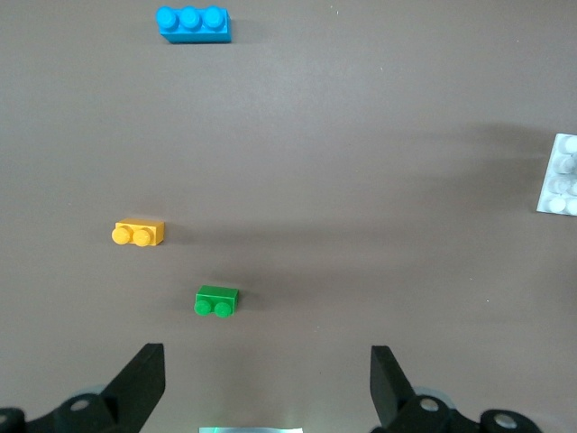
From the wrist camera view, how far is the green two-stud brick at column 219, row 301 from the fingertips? 41.9 cm
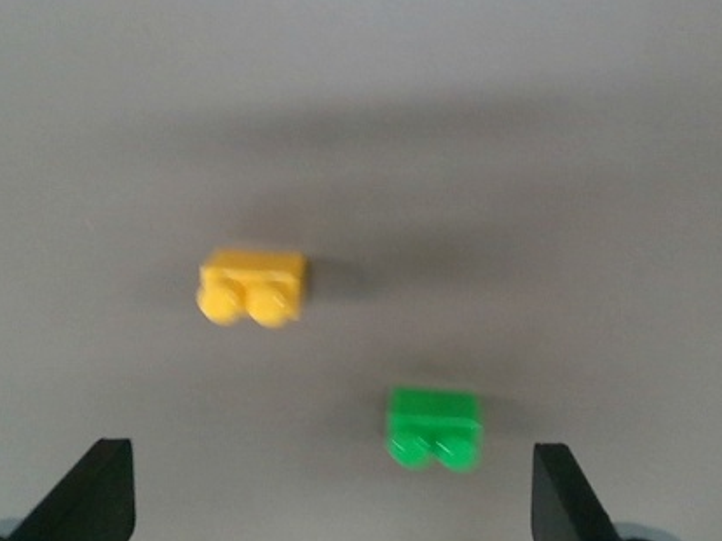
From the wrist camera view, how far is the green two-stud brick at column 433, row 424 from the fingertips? 32.6 cm
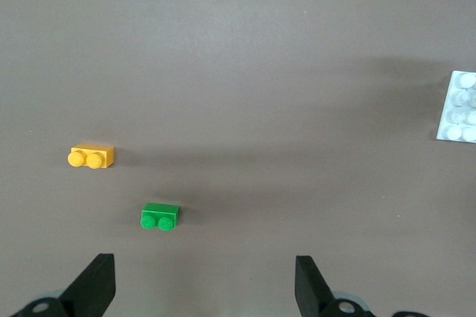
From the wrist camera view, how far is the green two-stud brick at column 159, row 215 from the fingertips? 41.6 cm
